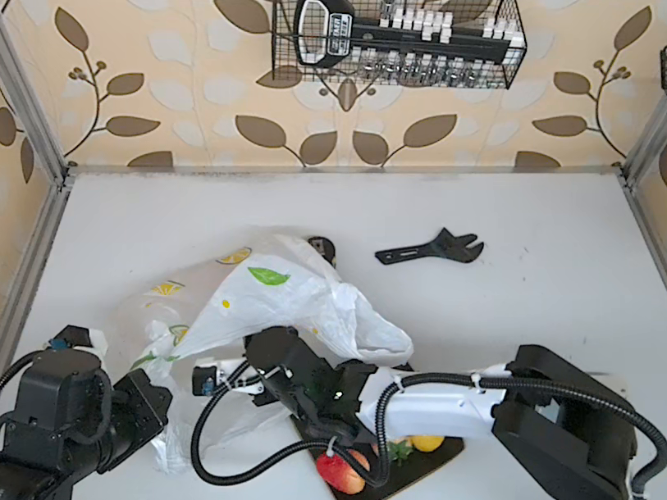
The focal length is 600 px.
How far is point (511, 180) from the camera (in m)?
1.235
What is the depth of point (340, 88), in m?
1.116
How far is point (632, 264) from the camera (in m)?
1.091
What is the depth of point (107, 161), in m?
1.265
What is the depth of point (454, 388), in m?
0.570
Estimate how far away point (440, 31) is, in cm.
83.8
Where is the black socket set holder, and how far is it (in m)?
(328, 28), 0.856 m
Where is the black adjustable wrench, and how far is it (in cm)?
(463, 248), 109.5 cm
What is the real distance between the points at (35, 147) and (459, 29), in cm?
84.1
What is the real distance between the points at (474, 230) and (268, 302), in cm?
47.1
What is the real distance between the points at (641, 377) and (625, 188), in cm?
43.9
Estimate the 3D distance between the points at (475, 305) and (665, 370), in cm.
30.6
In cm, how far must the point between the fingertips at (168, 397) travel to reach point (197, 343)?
7.6
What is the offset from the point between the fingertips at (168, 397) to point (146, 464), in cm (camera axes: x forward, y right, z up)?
-6.2, -0.9, -5.5
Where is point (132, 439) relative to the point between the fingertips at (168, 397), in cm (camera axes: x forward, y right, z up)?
-10.8, -1.1, -1.3
